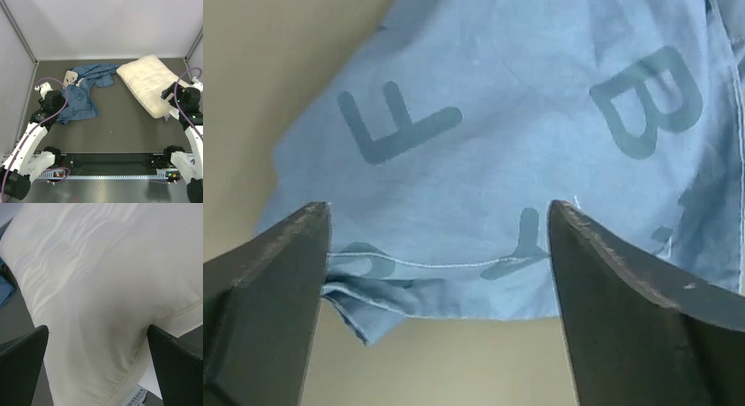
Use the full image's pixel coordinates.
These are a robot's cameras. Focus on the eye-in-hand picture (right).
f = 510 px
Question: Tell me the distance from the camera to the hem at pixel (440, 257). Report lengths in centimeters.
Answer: Its depth is about 24.0 cm.

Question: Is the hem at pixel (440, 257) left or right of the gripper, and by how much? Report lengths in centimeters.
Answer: From here, 0.2 cm right.

